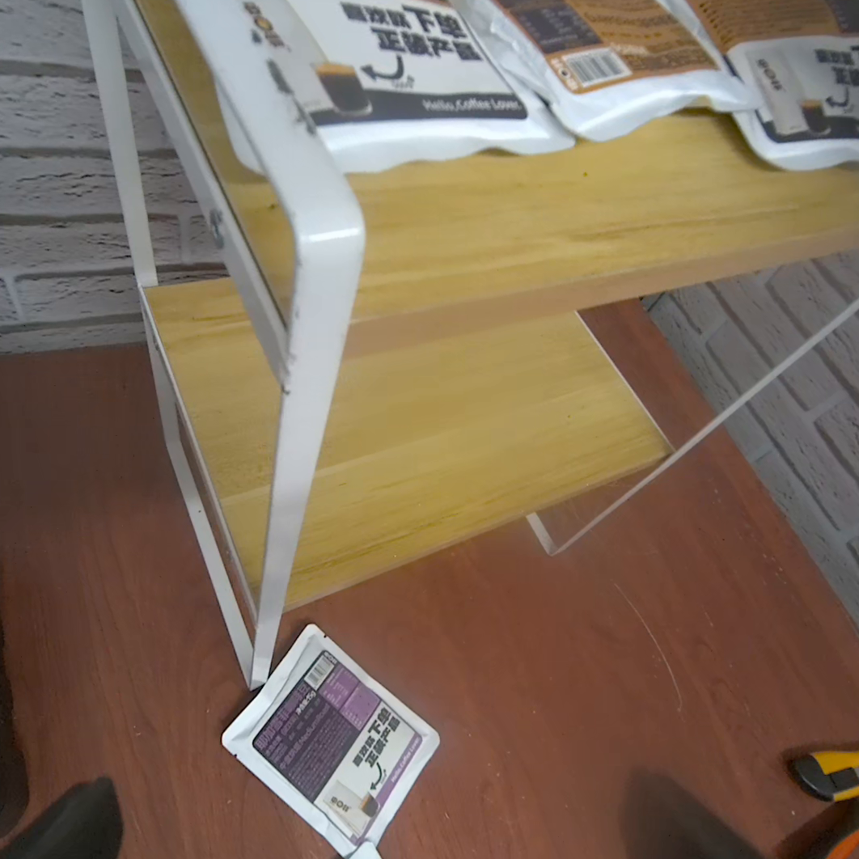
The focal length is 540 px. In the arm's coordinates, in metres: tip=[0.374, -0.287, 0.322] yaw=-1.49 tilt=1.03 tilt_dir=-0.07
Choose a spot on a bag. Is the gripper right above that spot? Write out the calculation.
Bag: at (616, 57)
Going straight down, the gripper lands at: (264, 826)
Error right in the image ≈ 0.064 m
Error up in the image ≈ 0.179 m
Image right, in the arm's axes = (cos(yaw), sin(yaw)) = (cos(-1.49), sin(-1.49)) = (0.081, -0.997)
Image up, in the arm's axes = (-sin(yaw), cos(yaw)) = (0.997, 0.081)
Move = error right × image right + error up × image up = 0.064 × (0.081, -0.997) + 0.179 × (0.997, 0.081) = (0.184, -0.049) m
New position = tip + move = (0.374, -0.287) + (0.184, -0.049) = (0.558, -0.336) m
Length of the move = √(0.184² + (-0.049)²) = 0.190 m
Lined up (within 0.02 m)? 0.190 ≥ 0.02, so no
